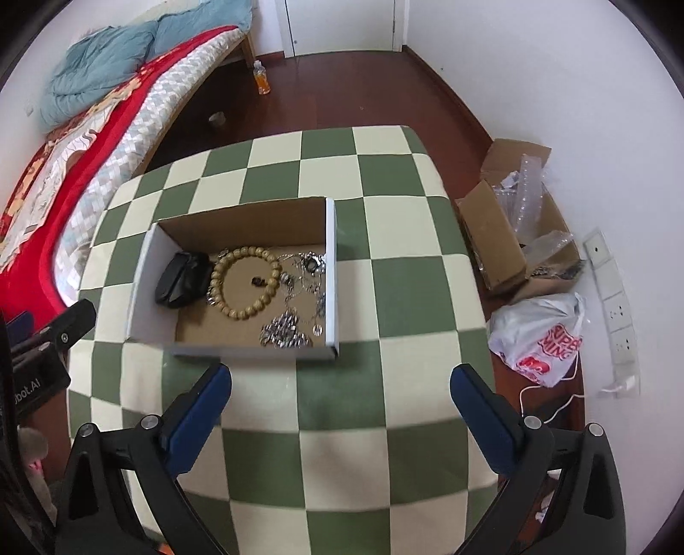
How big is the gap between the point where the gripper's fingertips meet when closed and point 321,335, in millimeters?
110

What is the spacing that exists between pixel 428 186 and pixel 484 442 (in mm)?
296

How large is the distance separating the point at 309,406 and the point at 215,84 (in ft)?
7.240

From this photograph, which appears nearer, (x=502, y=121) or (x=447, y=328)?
(x=447, y=328)

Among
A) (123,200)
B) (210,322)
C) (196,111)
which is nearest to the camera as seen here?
(210,322)

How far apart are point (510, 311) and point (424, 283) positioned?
49.7cm

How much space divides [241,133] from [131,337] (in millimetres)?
1229

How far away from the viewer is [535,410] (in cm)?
55.5

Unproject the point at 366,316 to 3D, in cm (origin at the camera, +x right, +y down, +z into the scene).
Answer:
(2.4, 2.4, 24.3)

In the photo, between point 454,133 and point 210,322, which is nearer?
point 210,322

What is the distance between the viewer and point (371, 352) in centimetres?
23.1

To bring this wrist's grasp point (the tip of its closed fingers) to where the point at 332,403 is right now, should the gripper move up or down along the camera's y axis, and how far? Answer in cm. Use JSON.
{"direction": "down", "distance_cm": 6.3}

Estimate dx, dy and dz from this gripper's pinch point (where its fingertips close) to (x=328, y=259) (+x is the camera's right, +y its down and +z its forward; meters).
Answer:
(-0.010, -0.058, 0.055)

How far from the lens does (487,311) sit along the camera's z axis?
68.3 centimetres

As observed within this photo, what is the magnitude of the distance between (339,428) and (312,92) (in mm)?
1568

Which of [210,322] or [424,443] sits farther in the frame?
[210,322]

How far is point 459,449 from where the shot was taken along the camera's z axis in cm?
19.2

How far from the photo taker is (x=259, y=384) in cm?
22.3

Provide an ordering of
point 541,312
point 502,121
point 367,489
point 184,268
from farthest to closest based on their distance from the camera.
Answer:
point 502,121 > point 541,312 > point 184,268 > point 367,489

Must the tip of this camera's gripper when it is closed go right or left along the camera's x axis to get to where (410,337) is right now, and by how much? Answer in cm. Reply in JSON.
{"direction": "right", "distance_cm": 6.3}

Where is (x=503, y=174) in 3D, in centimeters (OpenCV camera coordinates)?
(50.0, -35.4, 63.8)

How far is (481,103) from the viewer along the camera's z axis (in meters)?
0.844

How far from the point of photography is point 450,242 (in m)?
0.268

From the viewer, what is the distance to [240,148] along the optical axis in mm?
344

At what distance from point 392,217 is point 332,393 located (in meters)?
0.194

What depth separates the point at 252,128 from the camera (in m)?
1.061

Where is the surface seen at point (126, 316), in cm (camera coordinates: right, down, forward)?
(-27.4, 3.4, 25.3)
